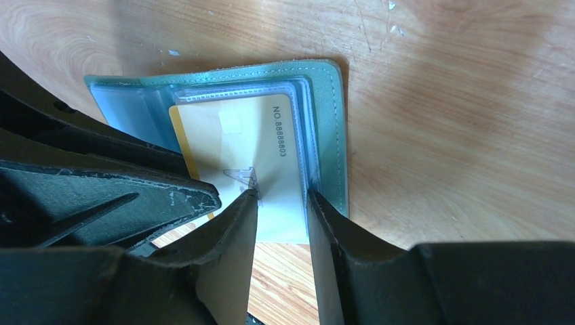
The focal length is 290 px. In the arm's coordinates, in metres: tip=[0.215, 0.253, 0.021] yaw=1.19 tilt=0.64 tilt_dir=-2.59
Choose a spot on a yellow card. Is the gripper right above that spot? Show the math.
Yellow card: at (234, 132)
Where the gripper would land: (283, 194)
Offset right in the image ≈ -0.023 m
Offset up in the image ≈ 0.033 m
Image right, in the arm's axes = (cos(yaw), sin(yaw)) = (cos(1.19), sin(1.19)) = (0.372, 0.928)
Image up, in the arm's axes = (-sin(yaw), cos(yaw)) = (-0.928, 0.372)
Move = offset right * image right + offset up * image up = -0.023 * (0.372, 0.928) + 0.033 * (-0.928, 0.372) = (-0.039, -0.009) m
Target = tip + move = (0.215, 0.253) + (-0.039, -0.009) = (0.176, 0.244) m
Distance to move = sqrt((-0.039)^2 + (-0.009)^2) = 0.040 m
Lined up (within 0.02 m)? 0.040 >= 0.02, so no
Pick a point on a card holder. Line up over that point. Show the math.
Card holder: at (134, 99)
Where the gripper would land: (283, 194)
Offset right in the image ≈ -0.083 m
Offset up in the image ≈ 0.042 m
Image right, in the arm's axes = (cos(yaw), sin(yaw)) = (cos(1.19), sin(1.19)) = (0.372, 0.928)
Image up, in the arm's axes = (-sin(yaw), cos(yaw)) = (-0.928, 0.372)
Move = offset right * image right + offset up * image up = -0.083 * (0.372, 0.928) + 0.042 * (-0.928, 0.372) = (-0.070, -0.061) m
Target = tip + move = (0.215, 0.253) + (-0.070, -0.061) = (0.145, 0.192) m
Distance to move = sqrt((-0.070)^2 + (-0.061)^2) = 0.093 m
Already lined up (within 0.02 m)? 0.093 >= 0.02, so no
